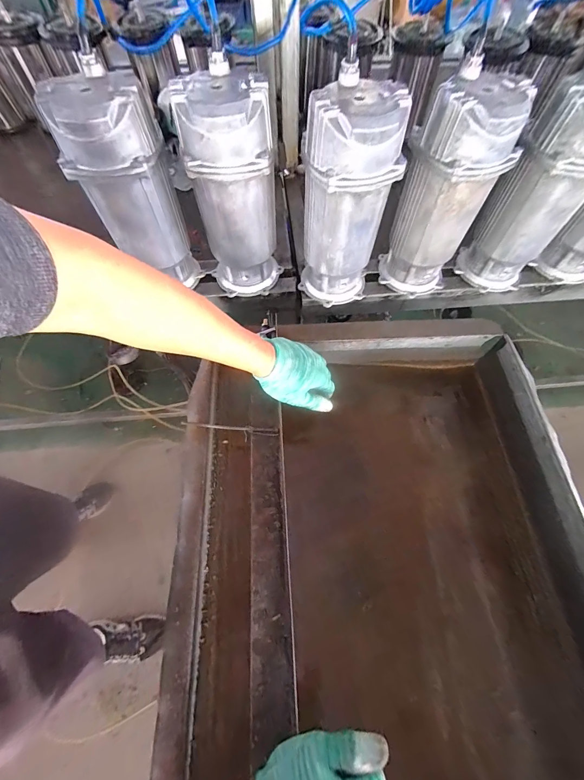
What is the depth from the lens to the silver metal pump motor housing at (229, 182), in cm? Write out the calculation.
Edges: (212, 74), (229, 294)
Real size across the line of sight ≈ 35.8 cm
Size in pixels = √((229 − 212)² + (294 − 74)²) = 221 px
Focal length ≈ 310 px
Distance from the camera = focal length × real size ÷ size in pixels = 310 × 35.8 ÷ 221 = 50.2 cm
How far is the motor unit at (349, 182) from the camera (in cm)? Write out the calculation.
Edges: (357, 61), (337, 304)
Real size across the line of sight ≈ 39.1 cm
Size in pixels = √((357 − 337)² + (304 − 61)²) = 244 px
Distance from the camera = focal length × real size ÷ size in pixels = 310 × 39.1 ÷ 244 = 49.7 cm
